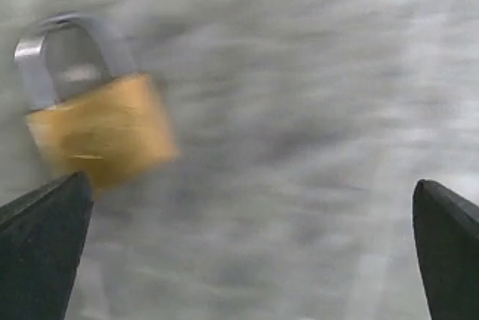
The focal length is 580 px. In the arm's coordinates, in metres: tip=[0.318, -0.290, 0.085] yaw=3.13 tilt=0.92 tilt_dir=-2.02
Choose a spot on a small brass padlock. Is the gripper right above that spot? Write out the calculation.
Small brass padlock: pixel (108, 132)
Going straight down, the gripper lands at: (165, 156)
Gap right in the image ≈ -0.022 m
Gap up in the image ≈ 0.011 m
Image right, in the arm's axes = (cos(yaw), sin(yaw)) = (cos(3.13), sin(3.13)) = (-1.000, 0.012)
Image up, in the arm's axes = (-sin(yaw), cos(yaw)) = (-0.012, -1.000)
Move = gap right · image right + gap up · image up = -0.022 · (-1.000, 0.012) + 0.011 · (-0.012, -1.000) = (0.022, -0.011) m
Target = tip + move = (0.318, -0.290) + (0.022, -0.011) = (0.340, -0.301) m
Length of the move = √(0.022² + (-0.011)²) = 0.025 m
Lined up (within 0.02 m)? 0.025 ≥ 0.02, so no
